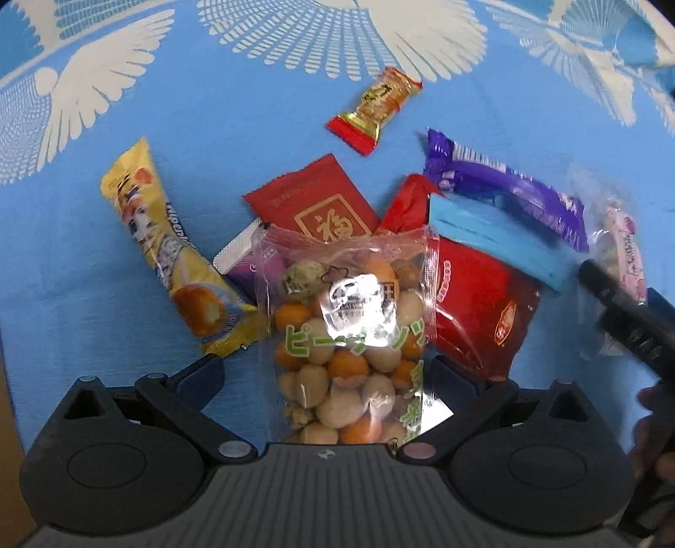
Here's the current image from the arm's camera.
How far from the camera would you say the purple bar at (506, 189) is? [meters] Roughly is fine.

0.15

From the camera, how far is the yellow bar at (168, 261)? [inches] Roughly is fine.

5

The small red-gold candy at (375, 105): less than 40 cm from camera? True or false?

true

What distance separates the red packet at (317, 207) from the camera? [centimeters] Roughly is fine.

15

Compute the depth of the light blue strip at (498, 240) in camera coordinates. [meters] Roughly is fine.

0.16

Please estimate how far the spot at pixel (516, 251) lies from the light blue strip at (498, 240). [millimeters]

15

